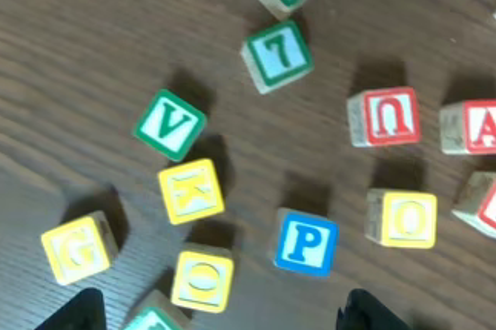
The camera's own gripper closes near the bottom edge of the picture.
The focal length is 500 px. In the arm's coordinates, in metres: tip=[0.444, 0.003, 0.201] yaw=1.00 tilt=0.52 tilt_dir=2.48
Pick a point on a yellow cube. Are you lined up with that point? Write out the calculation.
Yellow cube: at (188, 181)
Going straight down, the gripper lands at: (201, 222)
Gap right in the image ≈ -0.007 m
Gap up in the image ≈ 0.023 m
Image right, in the arm's axes = (cos(yaw), sin(yaw)) = (cos(1.00), sin(1.00)) = (0.540, 0.841)
Image up, in the arm's axes = (-sin(yaw), cos(yaw)) = (-0.841, 0.540)
Move = gap right × image right + gap up × image up = -0.007 × (0.540, 0.841) + 0.023 × (-0.841, 0.540) = (-0.023, 0.007) m
New position = tip + move = (0.444, 0.003) + (-0.023, 0.007) = (0.421, 0.010) m
Distance to move = √((-0.023)² + 0.007²) = 0.024 m
Lined up (within 0.02 m)? 0.024 ≥ 0.02, so no
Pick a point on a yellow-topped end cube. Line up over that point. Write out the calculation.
Yellow-topped end cube: at (205, 269)
Going straight down, the gripper lands at: (201, 222)
Gap right in the image ≈ 0.003 m
Gap up in the image ≈ -0.024 m
Image right, in the arm's axes = (cos(yaw), sin(yaw)) = (cos(1.00), sin(1.00)) = (0.540, 0.841)
Image up, in the arm's axes = (-sin(yaw), cos(yaw)) = (-0.841, 0.540)
Move = gap right × image right + gap up × image up = 0.003 × (0.540, 0.841) + (-0.024) × (-0.841, 0.540) = (0.022, -0.010) m
New position = tip + move = (0.444, 0.003) + (0.022, -0.010) = (0.466, -0.007) m
Distance to move = √(0.022² + (-0.010)²) = 0.024 m
Lined up before moving (within 0.02 m)? 0.024 ≥ 0.02, so no
